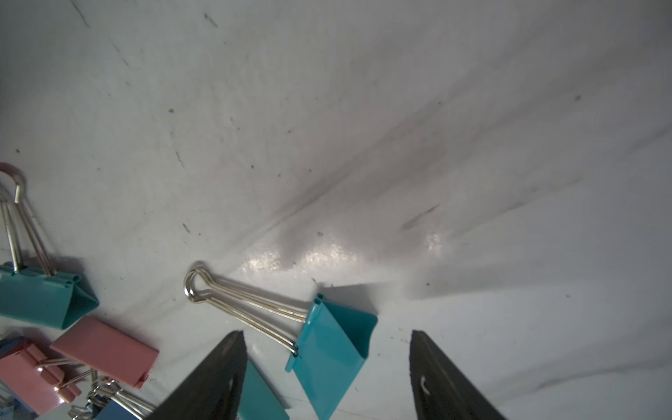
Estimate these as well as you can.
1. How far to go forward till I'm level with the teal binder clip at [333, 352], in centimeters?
0.5
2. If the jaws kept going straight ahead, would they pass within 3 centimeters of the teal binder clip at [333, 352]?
yes
